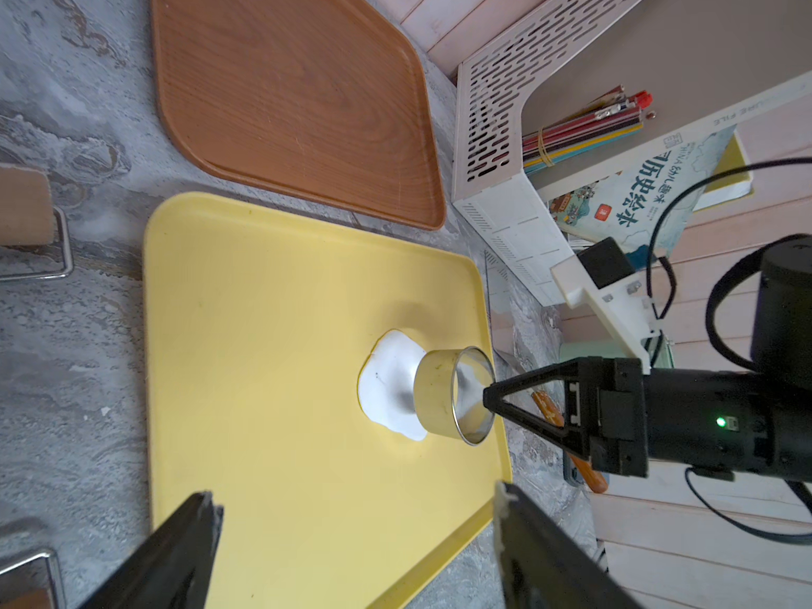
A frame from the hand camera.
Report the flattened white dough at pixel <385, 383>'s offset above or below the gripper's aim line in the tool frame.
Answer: Move 0.102 m down.
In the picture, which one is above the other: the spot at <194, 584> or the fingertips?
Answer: The fingertips appear above the spot at <194, 584> in the picture.
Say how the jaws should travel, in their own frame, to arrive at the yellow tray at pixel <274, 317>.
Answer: Shift 0.052 m left, 0.026 m down and 0.141 m forward.
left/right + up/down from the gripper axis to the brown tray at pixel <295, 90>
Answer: To line the gripper up with the brown tray at pixel <295, 90> in its own frame, it should move 0.047 m left and 0.103 m up.
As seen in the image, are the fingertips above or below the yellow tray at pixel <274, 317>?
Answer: The fingertips appear below the yellow tray at pixel <274, 317> in the image.
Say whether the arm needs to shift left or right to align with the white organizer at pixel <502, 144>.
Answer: It's right for the white organizer at pixel <502, 144>.
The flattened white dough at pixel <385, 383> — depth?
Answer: Looks like 0.295 m.
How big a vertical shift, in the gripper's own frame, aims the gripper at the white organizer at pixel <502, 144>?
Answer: You need 0.056 m up.
